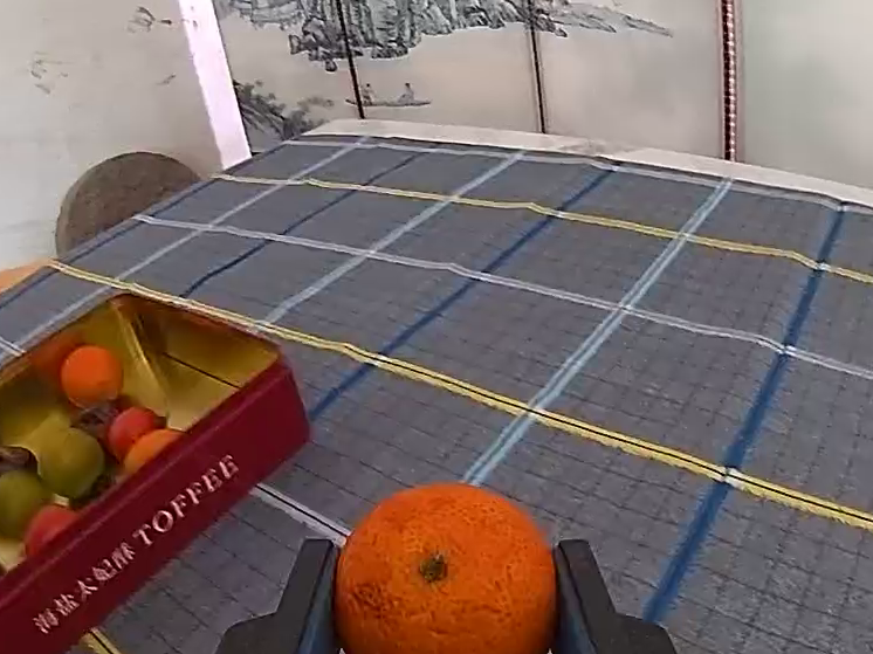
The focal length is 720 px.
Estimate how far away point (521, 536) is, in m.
0.109
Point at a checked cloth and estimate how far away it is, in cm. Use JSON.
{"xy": [857, 517], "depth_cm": 26.8}
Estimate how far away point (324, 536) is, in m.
0.312
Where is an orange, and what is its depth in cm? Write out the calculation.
Position in the image: (445, 593)
Edges: (335, 597), (556, 597)
Size in pixels = 556 - 335 = 221 px
Actual size ≈ 3.3 cm
Depth = focal length · actual size / size in pixels = 720 · 3.3 / 221 = 10.8 cm
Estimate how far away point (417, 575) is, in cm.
10.1
